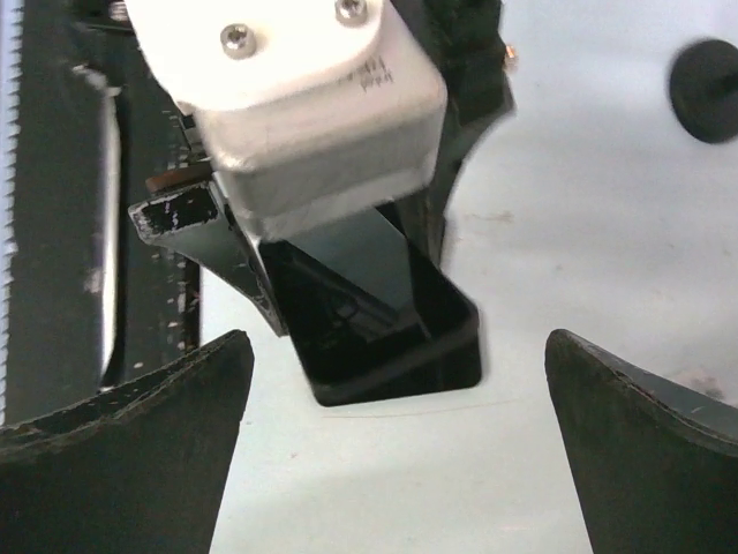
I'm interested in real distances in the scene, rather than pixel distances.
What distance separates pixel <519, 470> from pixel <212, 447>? 15.5 inches
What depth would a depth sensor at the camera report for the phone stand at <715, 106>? 19.8 inches
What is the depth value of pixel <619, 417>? 3.7 inches
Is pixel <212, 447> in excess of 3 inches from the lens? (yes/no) yes
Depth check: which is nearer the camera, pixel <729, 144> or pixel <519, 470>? pixel <519, 470>
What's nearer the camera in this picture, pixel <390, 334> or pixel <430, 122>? pixel <430, 122>
